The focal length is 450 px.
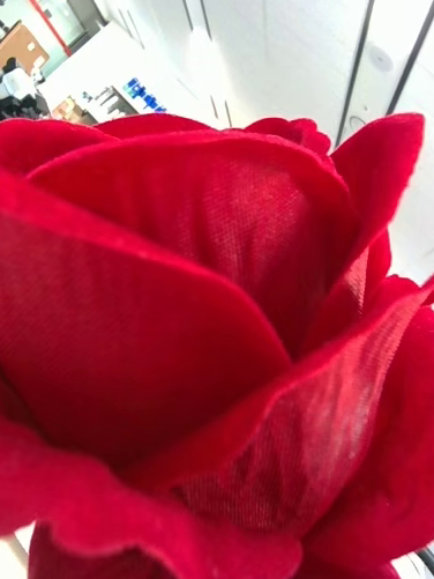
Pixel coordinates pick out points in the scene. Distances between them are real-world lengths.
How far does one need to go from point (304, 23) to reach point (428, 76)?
1.04 meters

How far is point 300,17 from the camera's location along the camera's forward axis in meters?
3.15

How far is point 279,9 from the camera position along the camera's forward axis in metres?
3.26

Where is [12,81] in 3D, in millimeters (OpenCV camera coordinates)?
(-1615, -1642, 3407)

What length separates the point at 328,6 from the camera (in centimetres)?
286.0

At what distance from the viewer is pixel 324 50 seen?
3211mm

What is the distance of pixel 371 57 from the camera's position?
2912 millimetres

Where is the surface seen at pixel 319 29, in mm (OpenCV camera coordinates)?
(717, -1823, 3092)

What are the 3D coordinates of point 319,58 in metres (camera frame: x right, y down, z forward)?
(0.769, -1.740, 3.336)

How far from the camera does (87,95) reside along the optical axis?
6.10m

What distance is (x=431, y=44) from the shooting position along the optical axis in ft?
8.21

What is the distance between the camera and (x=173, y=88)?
240.87 inches

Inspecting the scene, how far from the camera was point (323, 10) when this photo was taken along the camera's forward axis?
2.93 m

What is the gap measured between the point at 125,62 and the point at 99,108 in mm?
787
